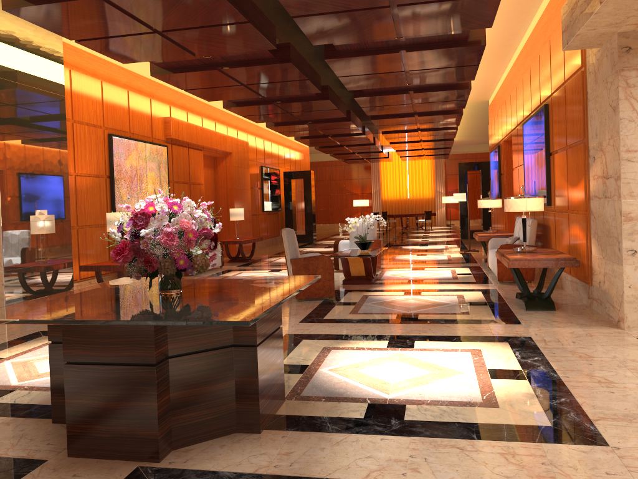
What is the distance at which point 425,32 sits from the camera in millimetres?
6625

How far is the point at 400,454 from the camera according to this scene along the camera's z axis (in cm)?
275

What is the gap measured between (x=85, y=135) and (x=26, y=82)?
141cm

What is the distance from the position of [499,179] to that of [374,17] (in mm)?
8623

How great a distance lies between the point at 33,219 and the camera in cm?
733

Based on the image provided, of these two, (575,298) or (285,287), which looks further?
(575,298)

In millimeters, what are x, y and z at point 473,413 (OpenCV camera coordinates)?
(905, 1152, 3241)

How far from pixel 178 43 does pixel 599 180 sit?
5.08m

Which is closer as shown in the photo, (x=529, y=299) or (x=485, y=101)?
(x=529, y=299)

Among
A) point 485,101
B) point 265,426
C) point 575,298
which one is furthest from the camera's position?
point 485,101

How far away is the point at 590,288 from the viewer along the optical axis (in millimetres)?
6172

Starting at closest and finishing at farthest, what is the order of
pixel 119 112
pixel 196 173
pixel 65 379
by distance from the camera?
pixel 65 379
pixel 119 112
pixel 196 173

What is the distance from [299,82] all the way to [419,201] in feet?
70.1

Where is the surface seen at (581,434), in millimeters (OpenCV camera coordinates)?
(1382, 1141, 2906)

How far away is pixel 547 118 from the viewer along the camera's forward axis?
7.86 meters

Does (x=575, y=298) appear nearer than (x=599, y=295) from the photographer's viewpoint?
No

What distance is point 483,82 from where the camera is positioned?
13785mm

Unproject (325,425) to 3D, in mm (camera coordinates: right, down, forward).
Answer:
(37, 1186, 3157)

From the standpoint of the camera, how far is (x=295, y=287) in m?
3.49

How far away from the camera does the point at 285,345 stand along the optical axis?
4999mm

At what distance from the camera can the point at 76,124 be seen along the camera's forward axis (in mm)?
8380

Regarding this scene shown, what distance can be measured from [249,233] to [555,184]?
957 centimetres

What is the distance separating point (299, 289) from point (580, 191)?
14.1 ft
